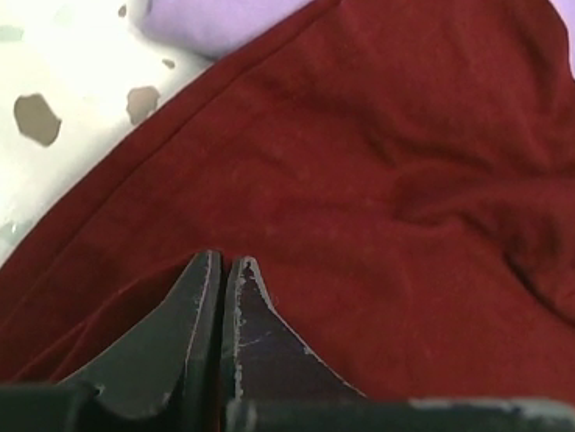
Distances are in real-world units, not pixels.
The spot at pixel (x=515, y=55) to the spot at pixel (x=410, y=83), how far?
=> 7 cm
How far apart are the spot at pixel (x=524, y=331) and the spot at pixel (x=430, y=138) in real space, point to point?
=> 11 cm
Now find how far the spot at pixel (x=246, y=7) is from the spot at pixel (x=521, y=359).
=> 21 cm
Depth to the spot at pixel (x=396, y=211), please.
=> 27 cm
